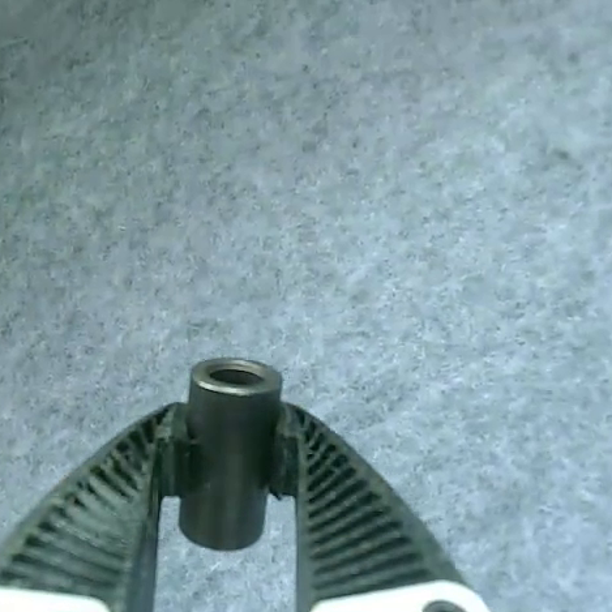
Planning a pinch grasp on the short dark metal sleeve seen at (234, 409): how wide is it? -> 1.6 cm.
